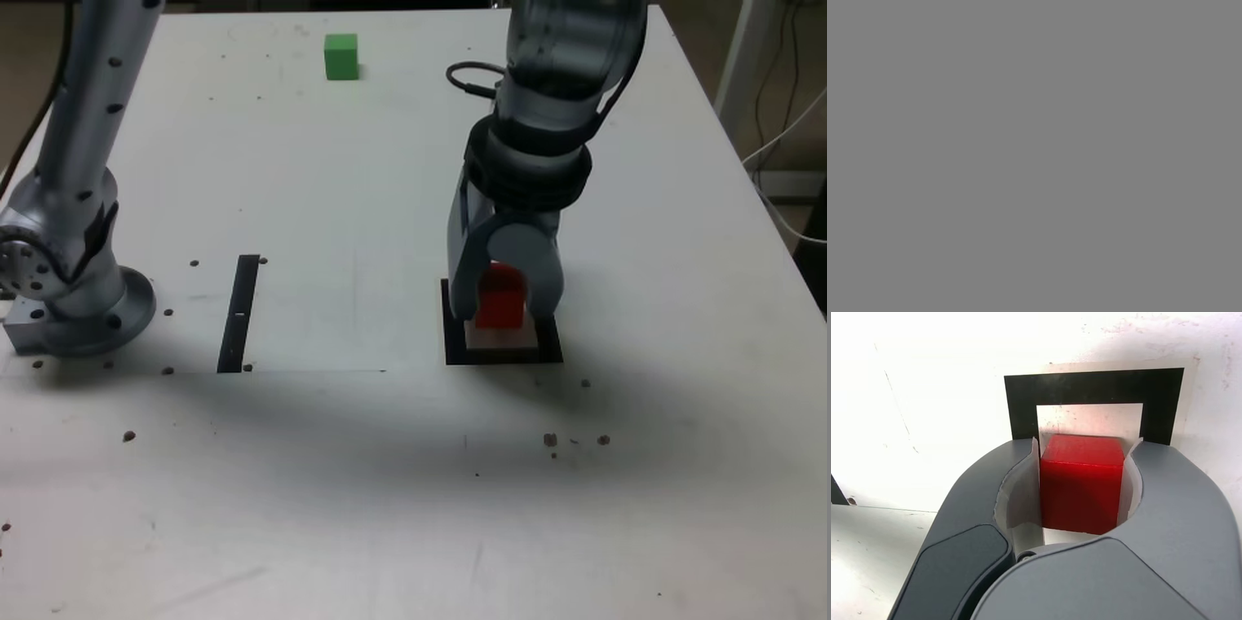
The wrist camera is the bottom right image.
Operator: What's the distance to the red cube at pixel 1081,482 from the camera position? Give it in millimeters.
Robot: That's 120 mm.
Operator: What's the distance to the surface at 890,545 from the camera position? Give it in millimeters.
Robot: That's 262 mm.
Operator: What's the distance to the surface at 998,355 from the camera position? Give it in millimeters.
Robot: That's 147 mm.
